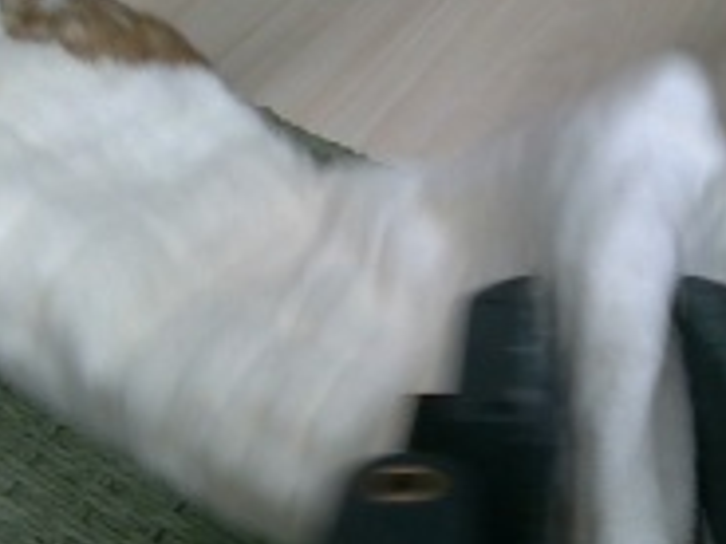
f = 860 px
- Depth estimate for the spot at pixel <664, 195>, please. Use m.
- Along the camera's viewing axis, the spot at pixel <664, 195> is 0.114m out.
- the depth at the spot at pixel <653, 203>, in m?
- The estimated depth of the spot at pixel <653, 203> from the camera is 0.112m.
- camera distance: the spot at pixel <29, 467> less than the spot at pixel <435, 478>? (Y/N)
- N.
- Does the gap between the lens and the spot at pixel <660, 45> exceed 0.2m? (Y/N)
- Y.
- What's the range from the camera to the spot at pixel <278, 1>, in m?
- Along the camera's viewing axis, the spot at pixel <278, 1> is 0.409m out.
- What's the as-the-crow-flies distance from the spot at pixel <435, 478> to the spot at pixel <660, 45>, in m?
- Measured in 3D, the distance from the spot at pixel <435, 478> to the spot at pixel <660, 45> is 0.351m.
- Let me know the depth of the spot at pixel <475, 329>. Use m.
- The spot at pixel <475, 329> sits 0.097m from the camera.
